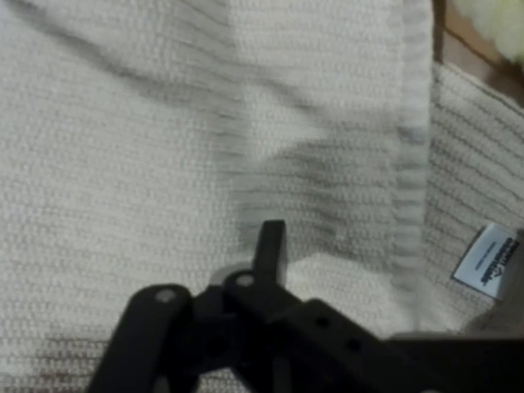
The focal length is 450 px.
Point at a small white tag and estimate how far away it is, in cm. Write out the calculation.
Location: (493, 262)
Endpoints: (476, 289), (513, 232)
Span in pixels = sqrt((513 - 476)^2 + (289 - 232)^2) = 68 px
True span ≈ 2.6 cm
Distance from the camera = focal length * true span / span in pixels = 450 * 2.6 / 68 = 17.2 cm
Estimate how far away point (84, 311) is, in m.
0.150
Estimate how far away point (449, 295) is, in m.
0.172
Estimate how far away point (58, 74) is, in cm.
14.2
